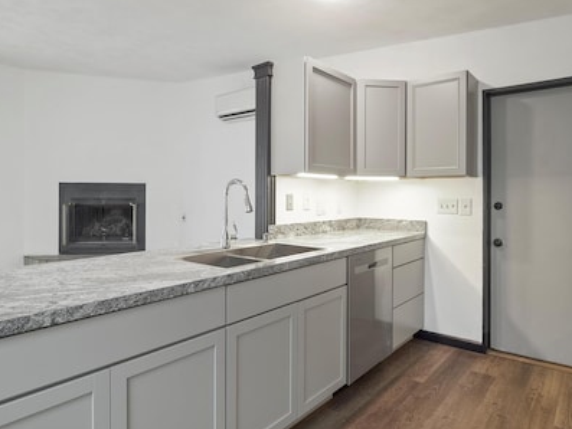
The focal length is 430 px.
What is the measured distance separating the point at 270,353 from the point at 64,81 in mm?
3935

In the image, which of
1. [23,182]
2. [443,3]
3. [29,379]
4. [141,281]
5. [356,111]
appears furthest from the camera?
[23,182]

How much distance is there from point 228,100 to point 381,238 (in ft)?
7.02

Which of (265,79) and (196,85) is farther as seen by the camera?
(196,85)

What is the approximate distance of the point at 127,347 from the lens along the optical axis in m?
1.36

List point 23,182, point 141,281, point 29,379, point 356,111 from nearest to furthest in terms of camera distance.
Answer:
point 29,379
point 141,281
point 356,111
point 23,182

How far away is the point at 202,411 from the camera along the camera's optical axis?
160 centimetres

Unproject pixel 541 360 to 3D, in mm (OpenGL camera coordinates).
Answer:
(1811, -1031, -2936)

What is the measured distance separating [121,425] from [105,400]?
106mm

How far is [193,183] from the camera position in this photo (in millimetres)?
4691

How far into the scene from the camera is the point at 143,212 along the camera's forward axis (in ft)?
15.6

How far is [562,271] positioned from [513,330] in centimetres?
56

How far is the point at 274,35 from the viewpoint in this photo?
3.20 metres

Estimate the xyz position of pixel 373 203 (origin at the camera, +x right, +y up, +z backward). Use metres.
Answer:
(0.78, 0.10, -3.70)

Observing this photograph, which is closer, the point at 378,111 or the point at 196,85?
the point at 378,111

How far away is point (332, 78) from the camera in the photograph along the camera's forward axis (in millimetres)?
2866

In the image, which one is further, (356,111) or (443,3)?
(356,111)

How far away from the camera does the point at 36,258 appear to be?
4.47 meters

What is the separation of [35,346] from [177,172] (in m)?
3.75

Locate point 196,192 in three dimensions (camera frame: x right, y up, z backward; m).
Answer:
(-0.95, 0.25, -4.67)

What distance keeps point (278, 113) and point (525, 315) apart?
2279 mm

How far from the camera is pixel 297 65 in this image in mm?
2765

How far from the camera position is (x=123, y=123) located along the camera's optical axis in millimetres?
4691
